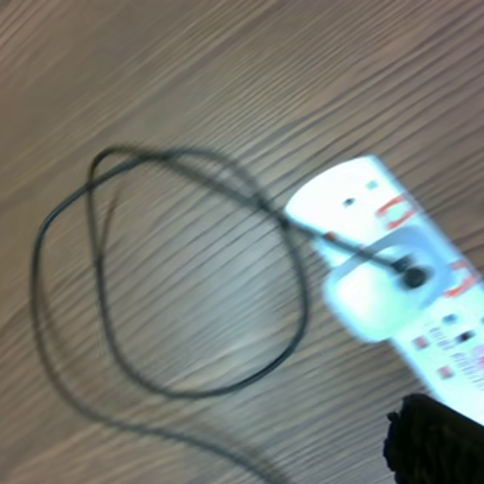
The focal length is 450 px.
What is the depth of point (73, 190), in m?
0.391
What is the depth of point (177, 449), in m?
0.354
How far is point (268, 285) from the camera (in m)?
0.337
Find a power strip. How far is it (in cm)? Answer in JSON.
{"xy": [477, 356], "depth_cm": 27.1}
